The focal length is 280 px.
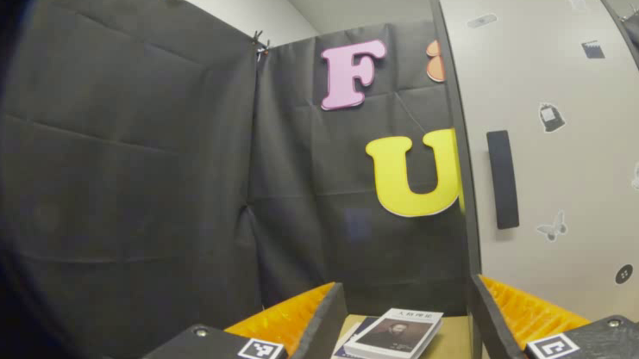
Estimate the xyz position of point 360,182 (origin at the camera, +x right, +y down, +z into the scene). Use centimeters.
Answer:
(15.5, 1.2, 105.8)

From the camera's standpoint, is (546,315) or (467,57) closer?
(546,315)

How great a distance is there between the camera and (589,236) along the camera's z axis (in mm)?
290

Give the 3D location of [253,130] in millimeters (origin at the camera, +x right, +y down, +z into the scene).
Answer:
(-320, -247, 1257)

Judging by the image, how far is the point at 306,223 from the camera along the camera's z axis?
44.34 inches

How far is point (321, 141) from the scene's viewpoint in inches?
44.99

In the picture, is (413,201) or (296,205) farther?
(296,205)

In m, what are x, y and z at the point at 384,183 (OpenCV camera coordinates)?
(0.240, 0.020, 1.010)

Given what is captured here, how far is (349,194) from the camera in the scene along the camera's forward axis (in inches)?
42.10

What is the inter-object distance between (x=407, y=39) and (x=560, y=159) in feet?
3.40

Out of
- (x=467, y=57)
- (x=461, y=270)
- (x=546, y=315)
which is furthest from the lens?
(x=461, y=270)

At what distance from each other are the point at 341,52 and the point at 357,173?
2.177 ft

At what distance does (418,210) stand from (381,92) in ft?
1.87

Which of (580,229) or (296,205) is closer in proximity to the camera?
(580,229)

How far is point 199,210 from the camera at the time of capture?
0.98 m

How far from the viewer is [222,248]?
3.368 ft

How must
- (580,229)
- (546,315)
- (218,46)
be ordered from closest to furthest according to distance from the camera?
(546,315) < (580,229) < (218,46)

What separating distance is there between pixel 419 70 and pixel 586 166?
0.90 metres

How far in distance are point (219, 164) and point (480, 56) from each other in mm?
1017

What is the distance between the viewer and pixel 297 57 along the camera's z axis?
126.0 centimetres

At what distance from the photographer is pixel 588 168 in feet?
0.94

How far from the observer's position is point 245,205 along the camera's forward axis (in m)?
1.18

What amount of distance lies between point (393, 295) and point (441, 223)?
0.39m
